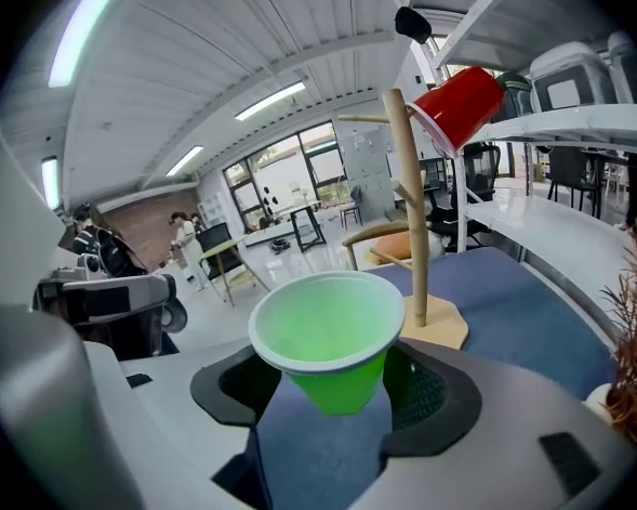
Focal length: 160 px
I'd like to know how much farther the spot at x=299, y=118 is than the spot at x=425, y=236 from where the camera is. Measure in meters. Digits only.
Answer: 3.00
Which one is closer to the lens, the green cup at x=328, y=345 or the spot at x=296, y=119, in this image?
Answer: green cup at x=328, y=345
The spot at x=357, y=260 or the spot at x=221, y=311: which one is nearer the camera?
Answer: spot at x=357, y=260
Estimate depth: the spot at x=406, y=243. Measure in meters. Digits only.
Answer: 1.17
